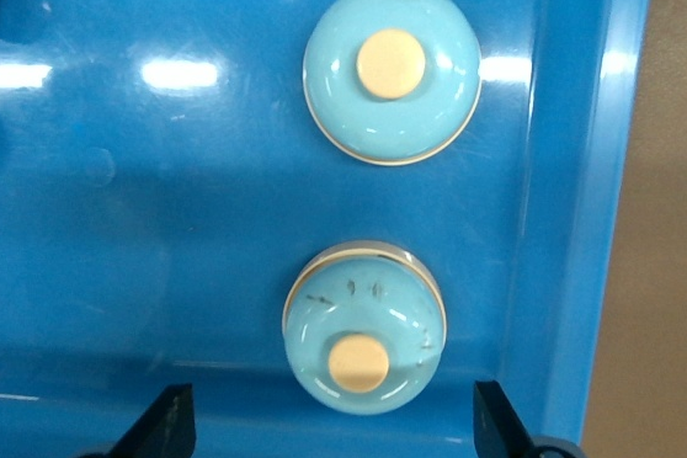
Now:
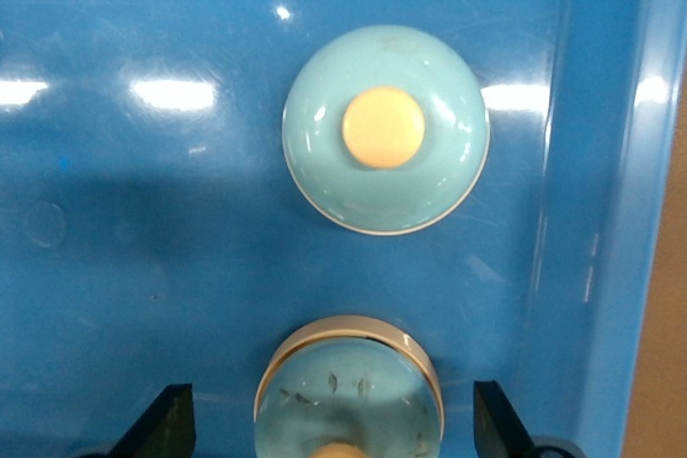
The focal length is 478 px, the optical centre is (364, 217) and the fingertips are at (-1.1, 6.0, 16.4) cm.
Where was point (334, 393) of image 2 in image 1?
[352, 295]
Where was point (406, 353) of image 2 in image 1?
[412, 268]
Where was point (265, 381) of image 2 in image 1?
[291, 295]
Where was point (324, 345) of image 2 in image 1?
[341, 261]
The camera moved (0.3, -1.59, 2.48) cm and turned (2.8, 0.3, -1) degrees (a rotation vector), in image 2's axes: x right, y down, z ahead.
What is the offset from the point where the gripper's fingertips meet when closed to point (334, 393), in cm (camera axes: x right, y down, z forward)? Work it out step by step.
Match in image 1: (352, 295)
Lens distortion: small
With the camera's turn undone = (352, 295) rotated by (-2.8, -0.3, 1) degrees = (348, 319)
Shift in y = 319 - 393 = -74 px
Pixels from centre = 319 - 217 = 102 px
Depth = (focal length × move down - pixels from centre × move ahead) / shift = (478 × (-1.59) - 102 × 2.48) / (-74) = (-760.02 - 252.96) / (-74) = -1012.98 / (-74) = 13.7 cm
Right of the camera = (x - centre x) × depth / focal length = (334 - 364) × 13.7 / 478 = -0.9 cm
Down from the camera = (y - centre y) × depth / focal length = (393 - 217) × 13.7 / 478 = 5.0 cm
Offset = (right, down, depth) - fingertips = (-0.9, 5.0, 13.7) - (-1.1, 6.0, 16.4) = (0.2, -1.0, -2.7) cm
Between the fingers? maybe
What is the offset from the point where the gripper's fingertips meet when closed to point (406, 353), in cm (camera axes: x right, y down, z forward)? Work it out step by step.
Match in image 1: (412, 268)
Lens distortion: small
With the camera's turn undone = (412, 268) rotated by (-2.8, -0.3, 1) degrees = (409, 293)
Shift in y = 293 - 353 = -60 px
Pixels from centre = 293 - 217 = 76 px
Depth = (focal length × move down - pixels from centre × move ahead) / shift = (478 × (-1.59) - 76 × 2.48) / (-60) = (-760.02 - 188.48) / (-60) = -948.5 / (-60) = 15.8 cm
Right of the camera = (x - centre x) × depth / focal length = (406 - 364) × 15.8 / 478 = 1.4 cm
Down from the camera = (y - centre y) × depth / focal length = (353 - 217) × 15.8 / 478 = 4.5 cm
Offset = (right, down, depth) - fingertips = (1.4, 4.5, 15.8) - (-1.1, 6.0, 16.4) = (2.5, -1.5, -0.6) cm
Between the fingers? maybe
